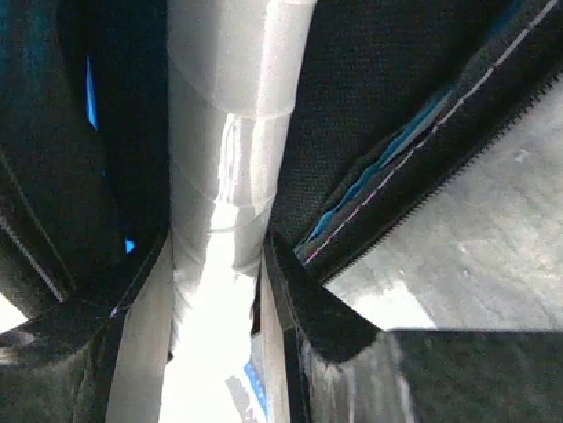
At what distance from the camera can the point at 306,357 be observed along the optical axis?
6.7 cm

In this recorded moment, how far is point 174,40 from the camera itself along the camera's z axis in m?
0.097

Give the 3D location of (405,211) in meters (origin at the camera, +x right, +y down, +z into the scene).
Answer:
(0.029, 0.000, 0.132)

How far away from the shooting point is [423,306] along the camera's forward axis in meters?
0.143

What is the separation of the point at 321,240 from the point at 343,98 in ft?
0.137

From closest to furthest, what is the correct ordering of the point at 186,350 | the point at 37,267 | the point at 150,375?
the point at 37,267, the point at 150,375, the point at 186,350

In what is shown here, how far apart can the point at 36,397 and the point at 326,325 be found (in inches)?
1.75

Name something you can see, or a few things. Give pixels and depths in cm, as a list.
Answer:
- white-wrapped racket handle [241,53]: 9.2 cm

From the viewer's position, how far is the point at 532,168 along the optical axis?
101 mm

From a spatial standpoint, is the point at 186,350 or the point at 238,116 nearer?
the point at 238,116

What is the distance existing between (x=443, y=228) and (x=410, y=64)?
0.128ft

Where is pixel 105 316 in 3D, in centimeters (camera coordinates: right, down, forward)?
(-2.8, 1.7, 8.5)

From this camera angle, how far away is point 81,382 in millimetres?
63

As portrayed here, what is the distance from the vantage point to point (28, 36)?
0.071m

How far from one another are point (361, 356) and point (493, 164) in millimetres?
78

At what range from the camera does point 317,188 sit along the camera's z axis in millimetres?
140

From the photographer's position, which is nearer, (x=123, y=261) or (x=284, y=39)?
(x=284, y=39)

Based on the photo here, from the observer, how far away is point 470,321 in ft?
0.424
